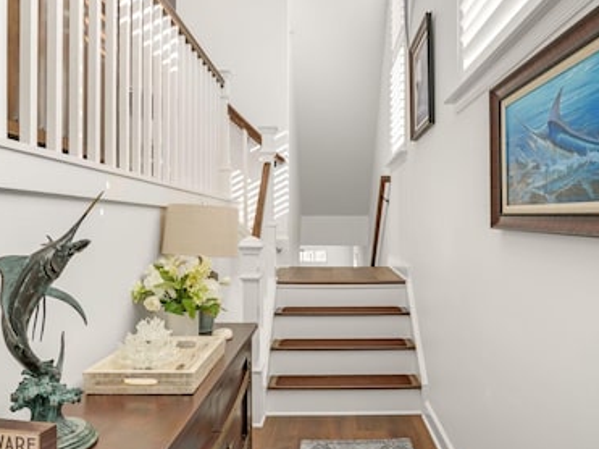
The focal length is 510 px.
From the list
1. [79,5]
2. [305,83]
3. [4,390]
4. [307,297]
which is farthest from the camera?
[305,83]

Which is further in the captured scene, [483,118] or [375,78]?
[375,78]

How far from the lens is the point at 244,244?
2.84m

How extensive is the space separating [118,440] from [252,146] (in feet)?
12.9

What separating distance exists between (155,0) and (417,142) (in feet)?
5.91

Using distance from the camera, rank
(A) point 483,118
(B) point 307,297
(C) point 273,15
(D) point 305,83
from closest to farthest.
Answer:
(A) point 483,118
(B) point 307,297
(C) point 273,15
(D) point 305,83

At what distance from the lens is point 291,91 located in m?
5.43

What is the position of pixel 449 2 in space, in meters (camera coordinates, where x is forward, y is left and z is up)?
(2.29, -0.70, 1.04)

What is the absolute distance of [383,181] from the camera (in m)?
5.32

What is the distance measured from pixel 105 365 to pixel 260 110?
12.5 ft

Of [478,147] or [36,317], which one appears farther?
[478,147]

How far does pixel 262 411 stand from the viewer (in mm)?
3016

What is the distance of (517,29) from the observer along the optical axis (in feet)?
4.58

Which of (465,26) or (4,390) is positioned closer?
(4,390)

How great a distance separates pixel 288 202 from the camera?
17.6ft

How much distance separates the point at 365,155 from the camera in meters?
6.69

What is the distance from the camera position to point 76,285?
1.51m

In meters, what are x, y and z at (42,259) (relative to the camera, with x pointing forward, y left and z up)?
(1.00, 0.47, -0.06)

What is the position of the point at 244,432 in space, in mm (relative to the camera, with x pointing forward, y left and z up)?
(2242, 224, -873)

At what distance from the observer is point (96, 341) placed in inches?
64.7

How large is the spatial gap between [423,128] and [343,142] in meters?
3.68

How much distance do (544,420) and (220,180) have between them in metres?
2.68

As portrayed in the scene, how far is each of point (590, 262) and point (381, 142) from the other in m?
4.74
